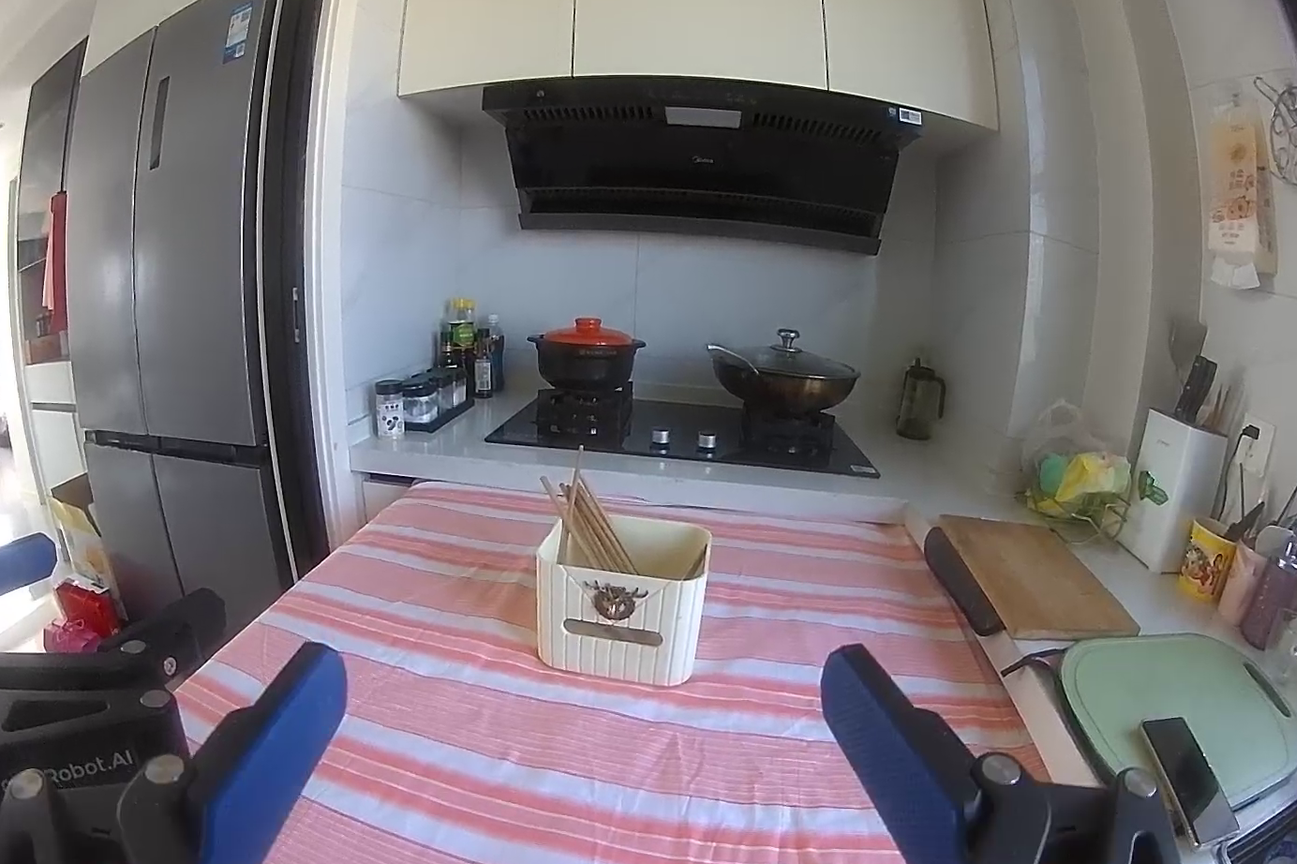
Query: Splitting the image down the middle, would the right piece hold less or more of the cutting board at <1041, 589> than the left piece?
[A] less [B] more
Result: B
Query: Suppose the image were accidentally flipped left-to-right. On which side of centre would the fridge at <161, 175> then be, left or right?
[A] right [B] left
Result: A
